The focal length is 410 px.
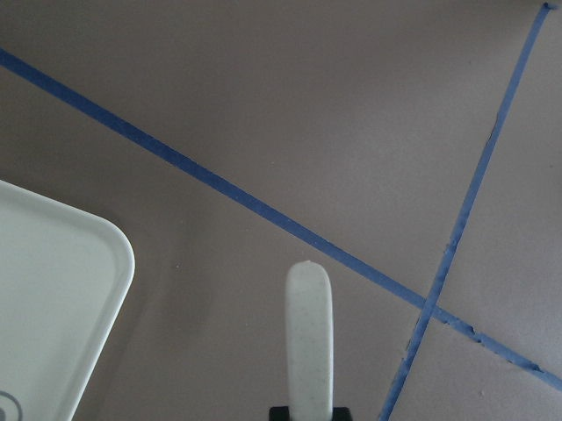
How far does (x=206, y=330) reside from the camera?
28.6 centimetres

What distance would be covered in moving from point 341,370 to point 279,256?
0.100 metres

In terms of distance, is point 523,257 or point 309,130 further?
point 523,257

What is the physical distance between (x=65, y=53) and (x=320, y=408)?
27.5cm

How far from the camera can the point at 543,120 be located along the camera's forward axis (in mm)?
405

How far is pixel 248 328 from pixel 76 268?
12.2 cm

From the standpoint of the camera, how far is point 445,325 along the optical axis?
1.131 feet

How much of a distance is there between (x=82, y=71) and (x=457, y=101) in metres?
0.312

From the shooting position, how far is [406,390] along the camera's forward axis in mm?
327

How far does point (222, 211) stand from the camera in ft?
0.977

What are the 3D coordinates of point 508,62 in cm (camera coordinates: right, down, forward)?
(22.3, -14.7, 39.9)

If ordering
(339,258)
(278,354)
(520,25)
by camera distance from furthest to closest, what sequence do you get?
(520,25) > (339,258) > (278,354)

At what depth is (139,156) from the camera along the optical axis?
0.285 meters

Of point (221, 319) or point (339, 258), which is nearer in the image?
point (221, 319)

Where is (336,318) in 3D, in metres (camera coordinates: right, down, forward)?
(0.043, 0.082, 0.316)

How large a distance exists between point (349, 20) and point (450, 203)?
18.1 centimetres

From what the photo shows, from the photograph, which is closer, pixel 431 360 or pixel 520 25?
pixel 431 360

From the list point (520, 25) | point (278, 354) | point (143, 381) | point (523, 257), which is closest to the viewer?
point (143, 381)

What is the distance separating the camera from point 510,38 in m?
0.403

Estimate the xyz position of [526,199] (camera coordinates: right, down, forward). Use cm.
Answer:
(23.2, -1.3, 38.7)

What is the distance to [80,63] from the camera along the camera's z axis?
280 millimetres

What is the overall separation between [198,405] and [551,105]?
42.9cm

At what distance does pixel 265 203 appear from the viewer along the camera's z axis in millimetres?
308
